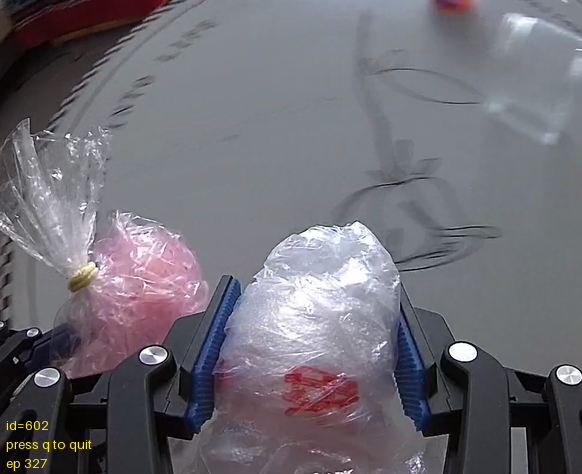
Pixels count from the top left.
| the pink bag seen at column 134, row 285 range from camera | 5.6 inches |
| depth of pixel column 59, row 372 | 2.8 inches |
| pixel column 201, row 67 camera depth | 13.4 inches |
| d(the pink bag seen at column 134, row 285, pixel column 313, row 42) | 11.2 inches |
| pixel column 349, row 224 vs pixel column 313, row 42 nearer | pixel column 349, row 224 |
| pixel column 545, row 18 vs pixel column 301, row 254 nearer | pixel column 301, row 254 |
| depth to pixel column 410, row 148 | 9.6 inches |
